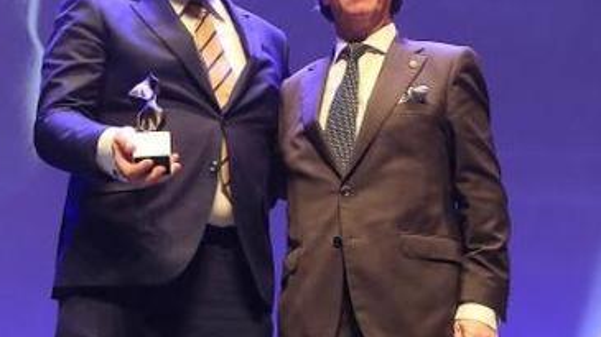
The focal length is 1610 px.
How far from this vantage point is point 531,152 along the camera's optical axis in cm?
453

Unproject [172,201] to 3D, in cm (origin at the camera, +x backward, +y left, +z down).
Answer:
(-236, 19, 5)

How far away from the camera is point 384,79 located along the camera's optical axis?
2590mm

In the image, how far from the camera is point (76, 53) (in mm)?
2446

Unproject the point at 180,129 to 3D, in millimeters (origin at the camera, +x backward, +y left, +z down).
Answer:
(-2416, 181, -59)

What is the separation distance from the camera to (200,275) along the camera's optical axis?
2.37 m

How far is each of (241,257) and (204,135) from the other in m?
0.19

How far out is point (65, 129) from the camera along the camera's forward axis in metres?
2.32

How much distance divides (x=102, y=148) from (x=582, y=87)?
259 centimetres

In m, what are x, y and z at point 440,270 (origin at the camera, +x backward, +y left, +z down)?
(-2.47, -0.21, 0.16)

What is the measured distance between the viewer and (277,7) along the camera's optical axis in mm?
4539

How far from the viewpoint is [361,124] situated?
2.55 meters

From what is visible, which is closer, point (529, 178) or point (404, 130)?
point (404, 130)

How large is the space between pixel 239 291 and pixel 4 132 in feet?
7.08

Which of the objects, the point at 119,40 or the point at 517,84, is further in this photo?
the point at 517,84

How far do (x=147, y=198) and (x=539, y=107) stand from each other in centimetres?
239

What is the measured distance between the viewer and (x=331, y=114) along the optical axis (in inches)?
102

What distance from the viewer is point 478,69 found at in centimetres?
261

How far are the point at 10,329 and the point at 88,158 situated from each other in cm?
214

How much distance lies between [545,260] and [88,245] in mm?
2326

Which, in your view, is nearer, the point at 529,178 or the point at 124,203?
the point at 124,203
